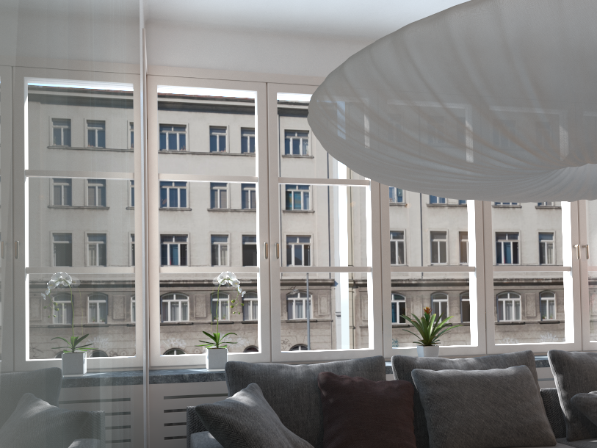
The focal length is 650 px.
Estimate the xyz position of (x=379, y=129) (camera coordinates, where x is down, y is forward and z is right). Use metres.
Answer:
(-0.20, 1.44, 0.18)

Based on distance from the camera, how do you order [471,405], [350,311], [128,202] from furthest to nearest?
[350,311] → [471,405] → [128,202]

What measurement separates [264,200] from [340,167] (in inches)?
1015

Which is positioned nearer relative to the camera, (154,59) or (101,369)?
(101,369)

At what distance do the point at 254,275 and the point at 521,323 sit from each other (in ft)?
77.3

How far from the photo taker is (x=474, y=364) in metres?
3.37

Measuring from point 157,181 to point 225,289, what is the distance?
2210 inches

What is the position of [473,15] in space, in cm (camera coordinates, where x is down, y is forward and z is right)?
(-34, 111, 29)

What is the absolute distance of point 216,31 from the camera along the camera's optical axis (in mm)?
3928

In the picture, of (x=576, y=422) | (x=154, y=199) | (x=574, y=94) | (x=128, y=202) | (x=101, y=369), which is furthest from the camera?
(x=154, y=199)

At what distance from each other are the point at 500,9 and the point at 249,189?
194ft

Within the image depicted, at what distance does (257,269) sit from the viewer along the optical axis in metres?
3.80

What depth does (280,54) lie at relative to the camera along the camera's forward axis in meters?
3.99

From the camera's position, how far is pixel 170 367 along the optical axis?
362 centimetres

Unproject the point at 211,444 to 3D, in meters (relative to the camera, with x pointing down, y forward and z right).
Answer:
(0.94, 2.71, -0.37)

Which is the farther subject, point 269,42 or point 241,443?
point 269,42

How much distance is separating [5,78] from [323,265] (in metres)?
57.7

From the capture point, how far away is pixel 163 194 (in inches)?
2398

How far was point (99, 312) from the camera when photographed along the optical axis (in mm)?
845

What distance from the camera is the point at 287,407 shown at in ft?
9.85

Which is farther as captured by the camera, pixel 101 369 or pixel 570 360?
pixel 570 360

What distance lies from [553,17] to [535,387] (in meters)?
2.59

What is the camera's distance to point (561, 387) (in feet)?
11.2
